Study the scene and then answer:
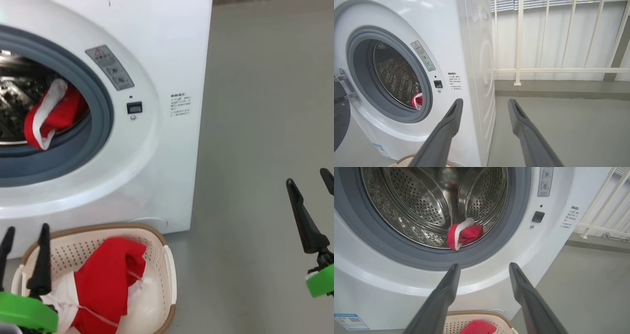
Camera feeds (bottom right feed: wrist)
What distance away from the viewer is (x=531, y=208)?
25.6 centimetres

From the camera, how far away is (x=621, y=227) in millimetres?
1481

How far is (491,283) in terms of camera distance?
0.351 m

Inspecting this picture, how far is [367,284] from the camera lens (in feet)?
0.900

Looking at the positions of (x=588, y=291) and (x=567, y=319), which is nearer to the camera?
(x=567, y=319)

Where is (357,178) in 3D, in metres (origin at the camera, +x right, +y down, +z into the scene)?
(-0.222, -0.128, 0.214)

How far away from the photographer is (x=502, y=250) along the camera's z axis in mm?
311

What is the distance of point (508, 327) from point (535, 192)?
0.401 m

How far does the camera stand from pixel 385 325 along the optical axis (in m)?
0.388

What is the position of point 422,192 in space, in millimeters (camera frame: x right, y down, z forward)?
(-252, -244, 529)

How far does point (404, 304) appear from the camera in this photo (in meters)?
0.337

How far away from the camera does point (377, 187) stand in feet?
1.440

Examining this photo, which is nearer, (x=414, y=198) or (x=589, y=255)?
(x=414, y=198)

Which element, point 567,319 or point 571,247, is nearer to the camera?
point 567,319

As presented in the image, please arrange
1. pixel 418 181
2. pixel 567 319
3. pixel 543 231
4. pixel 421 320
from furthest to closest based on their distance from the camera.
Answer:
pixel 567 319
pixel 418 181
pixel 543 231
pixel 421 320

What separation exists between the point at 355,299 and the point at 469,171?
1.800 feet

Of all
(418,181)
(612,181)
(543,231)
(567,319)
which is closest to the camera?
(543,231)

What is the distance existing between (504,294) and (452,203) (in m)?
0.440

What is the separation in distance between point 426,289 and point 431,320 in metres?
0.308

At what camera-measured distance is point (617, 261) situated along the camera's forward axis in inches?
51.68

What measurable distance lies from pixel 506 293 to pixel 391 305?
0.334 meters

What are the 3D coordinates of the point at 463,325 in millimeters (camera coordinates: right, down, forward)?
(-65, 267, 428)

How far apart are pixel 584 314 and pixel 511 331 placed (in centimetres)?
57.2
